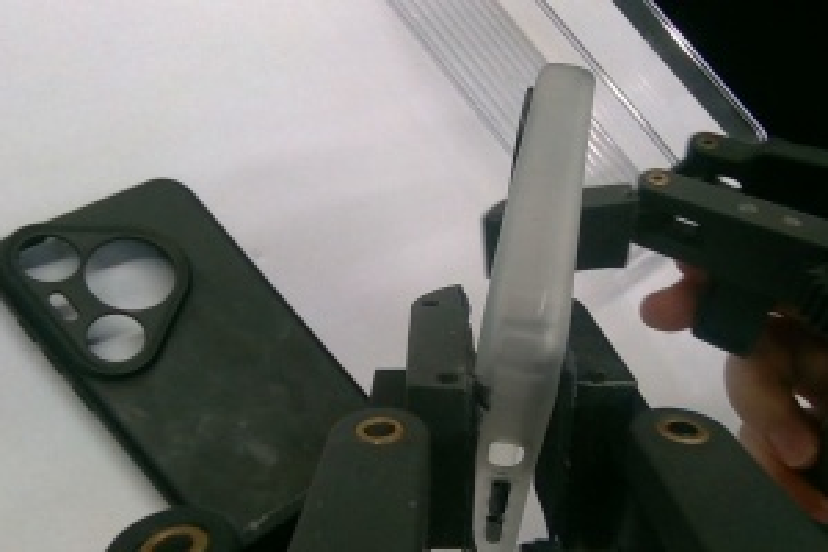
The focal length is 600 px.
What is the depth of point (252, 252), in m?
0.248
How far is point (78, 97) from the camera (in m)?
0.244
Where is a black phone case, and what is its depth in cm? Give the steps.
Position in the image: (222, 407)
Edge pixels: (102, 418), (263, 280)
Span in the image = √((263 − 102)² + (418 − 280)²) = 212 px
Actual span ≈ 7.4 cm
Depth = focal length × actual span / span in the image = 600 × 7.4 / 212 = 20.9 cm
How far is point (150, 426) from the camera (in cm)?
19.3
